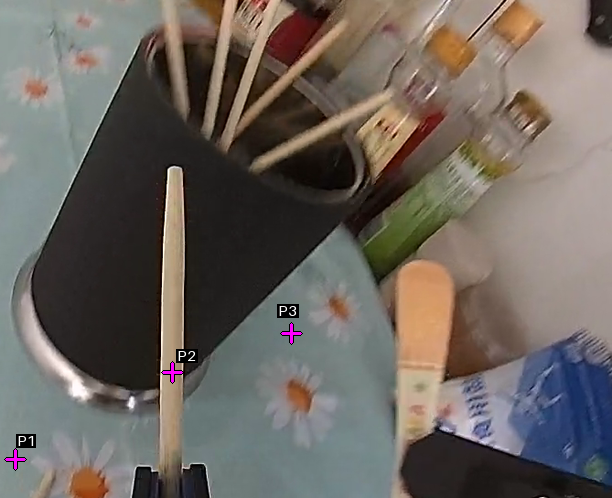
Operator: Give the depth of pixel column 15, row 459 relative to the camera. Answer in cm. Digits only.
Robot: 22.3
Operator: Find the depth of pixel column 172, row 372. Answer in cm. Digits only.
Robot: 13.3
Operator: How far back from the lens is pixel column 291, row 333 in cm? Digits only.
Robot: 39.1
